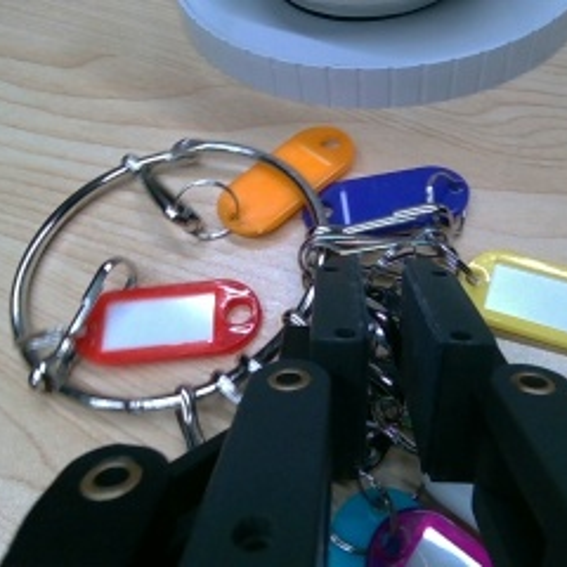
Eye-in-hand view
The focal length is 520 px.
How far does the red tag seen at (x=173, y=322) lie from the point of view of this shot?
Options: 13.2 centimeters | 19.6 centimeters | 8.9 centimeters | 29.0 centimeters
13.2 centimeters
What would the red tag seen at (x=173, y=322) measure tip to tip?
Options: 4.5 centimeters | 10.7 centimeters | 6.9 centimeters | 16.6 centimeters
4.5 centimeters
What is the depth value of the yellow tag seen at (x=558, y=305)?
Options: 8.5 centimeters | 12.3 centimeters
12.3 centimeters
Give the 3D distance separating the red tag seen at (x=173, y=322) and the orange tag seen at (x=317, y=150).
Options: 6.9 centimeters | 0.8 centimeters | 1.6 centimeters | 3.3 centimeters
6.9 centimeters
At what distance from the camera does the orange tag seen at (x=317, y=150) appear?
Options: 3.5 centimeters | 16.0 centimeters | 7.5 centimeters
16.0 centimeters
